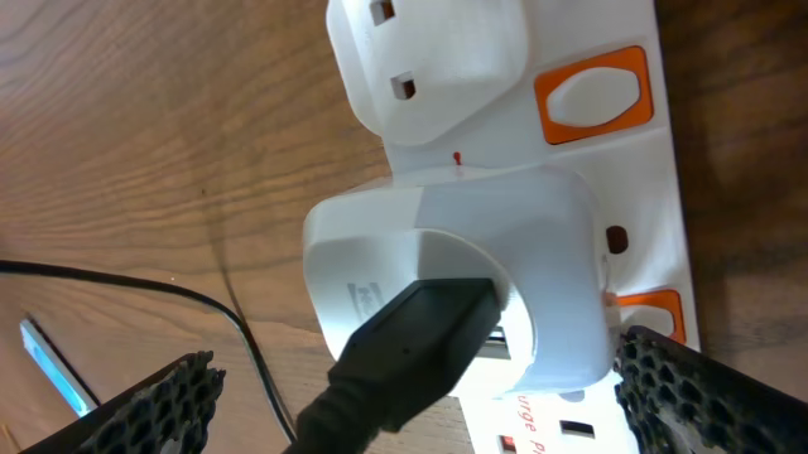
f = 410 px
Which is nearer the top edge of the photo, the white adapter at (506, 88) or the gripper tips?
the white adapter at (506, 88)

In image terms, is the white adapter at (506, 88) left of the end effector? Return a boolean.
false

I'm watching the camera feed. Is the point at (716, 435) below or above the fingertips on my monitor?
below

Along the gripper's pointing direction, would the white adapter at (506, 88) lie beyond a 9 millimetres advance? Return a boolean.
true

